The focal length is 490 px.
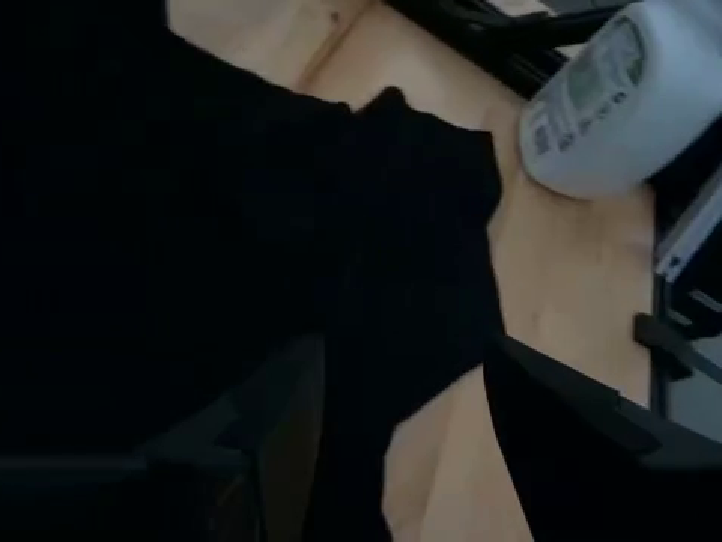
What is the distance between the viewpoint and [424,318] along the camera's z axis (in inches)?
11.95

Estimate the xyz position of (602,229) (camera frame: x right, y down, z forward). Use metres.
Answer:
(0.210, -0.036, 0.420)

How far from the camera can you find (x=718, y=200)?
40.9 cm

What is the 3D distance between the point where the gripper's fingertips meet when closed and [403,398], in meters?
0.174

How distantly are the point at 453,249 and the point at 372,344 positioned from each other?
0.098 metres

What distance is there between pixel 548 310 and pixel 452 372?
105 millimetres

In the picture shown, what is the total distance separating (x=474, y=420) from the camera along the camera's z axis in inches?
11.34

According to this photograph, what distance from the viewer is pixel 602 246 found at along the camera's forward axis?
1.344ft

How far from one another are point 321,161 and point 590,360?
237 millimetres

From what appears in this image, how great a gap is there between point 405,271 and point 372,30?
0.764ft

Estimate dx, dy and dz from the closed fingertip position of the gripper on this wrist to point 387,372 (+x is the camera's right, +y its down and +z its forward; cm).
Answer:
(0.4, 3.8, 16.8)

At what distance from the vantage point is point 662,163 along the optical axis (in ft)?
1.216

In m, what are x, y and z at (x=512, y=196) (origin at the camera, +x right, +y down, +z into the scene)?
(0.122, -0.060, 0.392)

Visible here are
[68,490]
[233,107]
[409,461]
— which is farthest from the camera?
[233,107]

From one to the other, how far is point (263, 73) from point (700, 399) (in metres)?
0.415

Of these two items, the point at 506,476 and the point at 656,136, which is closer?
the point at 506,476

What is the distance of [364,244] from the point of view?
0.310 meters

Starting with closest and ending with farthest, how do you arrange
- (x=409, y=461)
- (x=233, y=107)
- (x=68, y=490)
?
(x=68, y=490) < (x=409, y=461) < (x=233, y=107)

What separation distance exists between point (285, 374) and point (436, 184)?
29.4 centimetres

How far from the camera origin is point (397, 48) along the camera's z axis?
0.421m

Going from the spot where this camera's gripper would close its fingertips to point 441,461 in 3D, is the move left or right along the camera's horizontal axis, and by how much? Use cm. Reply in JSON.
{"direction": "right", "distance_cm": 3.3}

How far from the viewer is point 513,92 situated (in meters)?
0.457

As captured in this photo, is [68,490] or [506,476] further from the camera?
[506,476]

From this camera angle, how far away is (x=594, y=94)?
358 mm

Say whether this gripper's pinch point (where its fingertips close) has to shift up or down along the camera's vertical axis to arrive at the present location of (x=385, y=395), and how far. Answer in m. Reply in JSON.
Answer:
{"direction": "down", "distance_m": 0.049}

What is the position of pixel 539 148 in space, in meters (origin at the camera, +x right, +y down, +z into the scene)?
(0.146, -0.101, 0.398)
